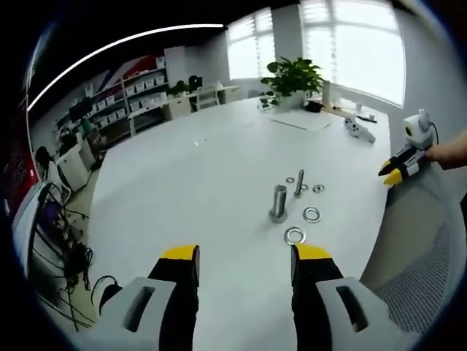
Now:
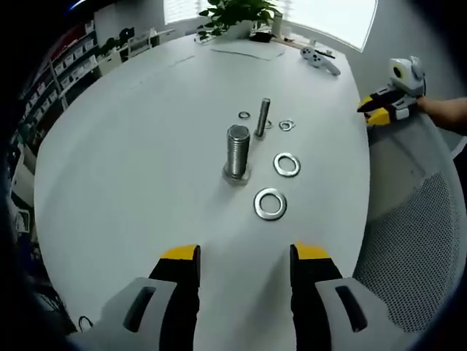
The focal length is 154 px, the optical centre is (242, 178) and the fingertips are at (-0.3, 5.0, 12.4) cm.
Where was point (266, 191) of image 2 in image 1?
[294, 228]
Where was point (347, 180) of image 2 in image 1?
[358, 230]
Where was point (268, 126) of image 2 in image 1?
[305, 188]
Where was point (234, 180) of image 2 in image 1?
[275, 218]
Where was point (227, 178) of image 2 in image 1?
[271, 217]
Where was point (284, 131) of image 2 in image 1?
[316, 193]
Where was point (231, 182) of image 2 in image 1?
[273, 220]
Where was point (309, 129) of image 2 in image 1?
[336, 193]
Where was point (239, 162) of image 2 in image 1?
[279, 206]
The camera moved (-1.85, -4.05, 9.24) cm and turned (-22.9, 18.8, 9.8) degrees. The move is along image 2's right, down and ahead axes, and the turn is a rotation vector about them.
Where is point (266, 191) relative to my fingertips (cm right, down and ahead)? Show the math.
Same point in image 1: (294, 228)
Lens distortion: too large to triangulate
Depth ≈ 16.8 cm
Right of the camera = (x - centre x) * depth / focal length = (266 - 242) * 16.8 / 154 = 2.6 cm
Down from the camera = (y - centre y) * depth / focal length = (191 - 178) * 16.8 / 154 = 1.4 cm
From the fingertips = (right, down, depth) - fingertips = (2.6, 1.4, 16.8) - (-0.3, 5.0, 12.4) = (2.9, -3.6, 4.4) cm
Between the fingers? no
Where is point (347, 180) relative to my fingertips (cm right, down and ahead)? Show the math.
Same point in image 1: (358, 230)
Lens distortion: too large to triangulate
Depth ≈ 18.2 cm
Right of the camera ≈ 15.0 cm
Down from the camera ≈ 0.4 cm
From the fingertips = (right, down, depth) - fingertips = (15.0, 0.4, 18.2) - (-0.3, 5.0, 12.4) = (15.3, -4.6, 5.8) cm
Between the fingers? no
